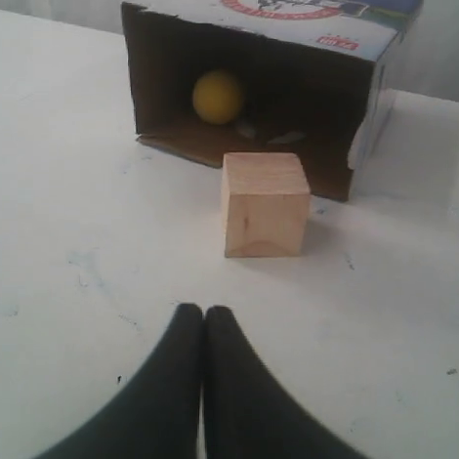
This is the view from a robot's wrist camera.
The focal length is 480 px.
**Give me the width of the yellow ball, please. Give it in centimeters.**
6

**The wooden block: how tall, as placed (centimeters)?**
6

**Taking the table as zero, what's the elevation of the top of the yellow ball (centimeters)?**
5

